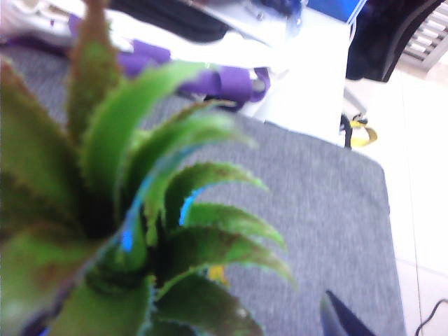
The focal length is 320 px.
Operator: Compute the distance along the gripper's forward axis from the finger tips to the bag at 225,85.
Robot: 0.253 metres in the pointing direction.
